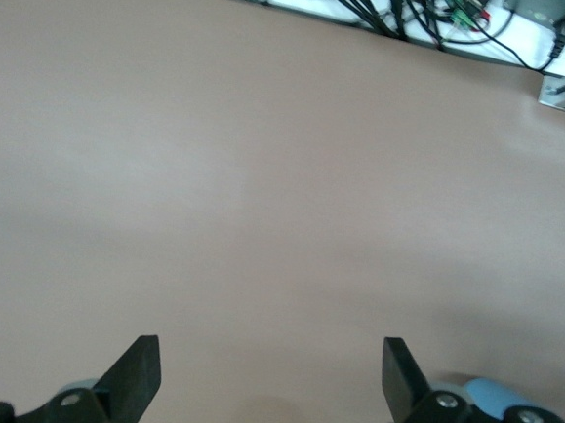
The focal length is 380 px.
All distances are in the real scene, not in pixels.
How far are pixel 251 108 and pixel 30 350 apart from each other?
45.2 centimetres

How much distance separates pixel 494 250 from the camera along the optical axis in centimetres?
51.6

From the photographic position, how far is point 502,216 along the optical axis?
0.52 metres

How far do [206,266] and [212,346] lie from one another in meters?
0.11

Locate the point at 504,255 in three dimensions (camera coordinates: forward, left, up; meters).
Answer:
(0.516, -0.310, -0.062)

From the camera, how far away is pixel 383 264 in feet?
1.70

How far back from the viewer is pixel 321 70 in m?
0.52

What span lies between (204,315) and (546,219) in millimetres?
496

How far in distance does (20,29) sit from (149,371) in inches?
22.78

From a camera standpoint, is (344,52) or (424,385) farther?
(344,52)

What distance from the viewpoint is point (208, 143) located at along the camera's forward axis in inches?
20.55

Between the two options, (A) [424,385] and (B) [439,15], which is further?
(B) [439,15]

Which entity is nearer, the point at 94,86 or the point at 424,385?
the point at 424,385

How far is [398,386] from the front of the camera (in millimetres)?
123

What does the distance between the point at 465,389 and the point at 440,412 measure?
1.632 ft

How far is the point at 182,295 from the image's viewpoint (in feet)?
1.72

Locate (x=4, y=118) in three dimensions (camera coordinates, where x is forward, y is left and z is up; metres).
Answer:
(0.526, 0.379, 0.127)

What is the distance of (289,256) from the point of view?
1.710ft

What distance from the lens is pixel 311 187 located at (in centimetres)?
52.0

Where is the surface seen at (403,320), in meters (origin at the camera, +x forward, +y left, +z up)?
(0.519, -0.169, -0.152)

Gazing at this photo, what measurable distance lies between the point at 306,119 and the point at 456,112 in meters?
0.21
